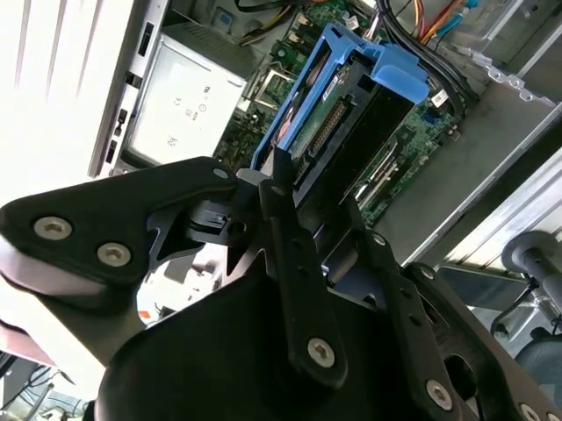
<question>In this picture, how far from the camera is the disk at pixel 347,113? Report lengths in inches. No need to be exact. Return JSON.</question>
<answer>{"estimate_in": 5}</answer>
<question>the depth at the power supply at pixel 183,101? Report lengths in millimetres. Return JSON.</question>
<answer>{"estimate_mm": 311}</answer>
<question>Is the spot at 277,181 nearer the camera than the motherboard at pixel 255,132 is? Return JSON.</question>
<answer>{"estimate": true}</answer>
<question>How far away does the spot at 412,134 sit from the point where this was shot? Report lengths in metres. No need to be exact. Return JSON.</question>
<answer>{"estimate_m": 0.45}</answer>
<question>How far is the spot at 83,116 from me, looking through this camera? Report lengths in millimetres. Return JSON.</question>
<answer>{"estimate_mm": 310}</answer>
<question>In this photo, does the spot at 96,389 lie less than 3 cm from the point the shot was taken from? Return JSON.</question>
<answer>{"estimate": false}</answer>
